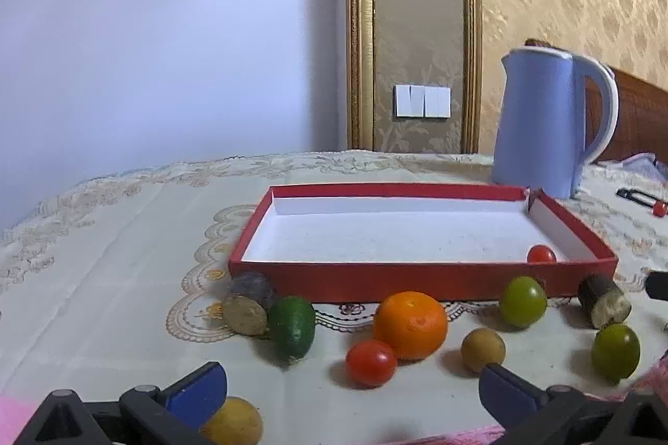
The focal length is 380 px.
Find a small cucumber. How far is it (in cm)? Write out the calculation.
Location: (291, 317)
Edges: (268, 329), (314, 329)
Size in the image = 314 - 268 = 46 px
Real size ≈ 2.7 cm
Distance = focal length × real size / size in the image = 380 × 2.7 / 46 = 22.3 cm
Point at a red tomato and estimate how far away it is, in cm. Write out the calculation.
Location: (371, 361)
Edges: (348, 372), (394, 354)
Size in the image = √((394 - 348)² + (372 - 354)²) = 49 px
Real size ≈ 2.6 cm
Distance = focal length × real size / size in the image = 380 × 2.6 / 49 = 20.2 cm
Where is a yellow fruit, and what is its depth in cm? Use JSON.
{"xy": [482, 347], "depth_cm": 20.1}
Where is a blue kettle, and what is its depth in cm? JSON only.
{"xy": [542, 150], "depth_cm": 49.0}
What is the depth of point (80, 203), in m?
0.509
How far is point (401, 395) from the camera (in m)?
0.194
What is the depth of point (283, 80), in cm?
90.9
